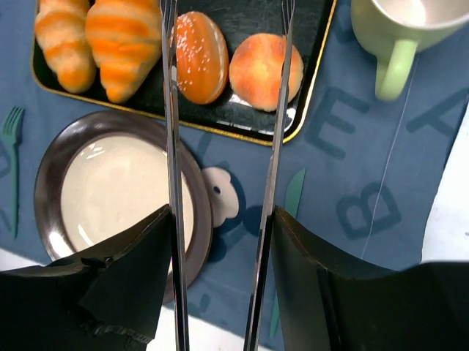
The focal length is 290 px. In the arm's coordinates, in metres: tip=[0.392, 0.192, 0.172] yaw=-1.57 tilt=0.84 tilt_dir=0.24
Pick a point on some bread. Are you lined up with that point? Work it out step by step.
Bread: pixel (258, 58)
Going straight down, the gripper lands at: (266, 184)
Offset right in the image ≈ -0.002 m
Offset up in the image ≈ 0.112 m
Image right, in the arm's axes = (cos(yaw), sin(yaw)) = (cos(-1.57), sin(-1.57)) = (0.001, -1.000)
Image up, in the arm's axes = (-sin(yaw), cos(yaw)) = (1.000, 0.001)
Move = offset right · image right + offset up · image up = -0.002 · (0.001, -1.000) + 0.112 · (1.000, 0.001) = (0.112, 0.002) m
Goal = tip + move = (0.392, 0.192) + (0.112, 0.002) = (0.504, 0.194) m
Distance to move = √(0.112² + 0.002²) = 0.112 m
Lined up (within 0.02 m)? 0.112 ≥ 0.02, so no
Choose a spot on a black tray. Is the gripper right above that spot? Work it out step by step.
Black tray: pixel (239, 18)
Going straight down, the gripper lands at: (266, 184)
Offset right in the image ≈ -0.026 m
Offset up in the image ≈ 0.163 m
Image right, in the arm's axes = (cos(yaw), sin(yaw)) = (cos(-1.57), sin(-1.57)) = (0.001, -1.000)
Image up, in the arm's axes = (-sin(yaw), cos(yaw)) = (1.000, 0.001)
Move = offset right · image right + offset up · image up = -0.026 · (0.001, -1.000) + 0.163 · (1.000, 0.001) = (0.163, 0.026) m
Goal = tip + move = (0.392, 0.192) + (0.163, 0.026) = (0.555, 0.218) m
Distance to move = √(0.163² + 0.026²) = 0.165 m
Lined up (within 0.02 m)? 0.165 ≥ 0.02, so no
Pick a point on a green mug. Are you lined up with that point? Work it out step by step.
Green mug: pixel (393, 29)
Going straight down, the gripper lands at: (266, 184)
Offset right in the image ≈ 0.091 m
Offset up in the image ≈ 0.107 m
Image right, in the arm's axes = (cos(yaw), sin(yaw)) = (cos(-1.57), sin(-1.57)) = (0.001, -1.000)
Image up, in the arm's axes = (-sin(yaw), cos(yaw)) = (1.000, 0.001)
Move = offset right · image right + offset up · image up = 0.091 · (0.001, -1.000) + 0.107 · (1.000, 0.001) = (0.107, -0.091) m
Goal = tip + move = (0.392, 0.192) + (0.107, -0.091) = (0.499, 0.101) m
Distance to move = √(0.107² + (-0.091)²) = 0.140 m
Lined up (within 0.02 m)? 0.140 ≥ 0.02, so no
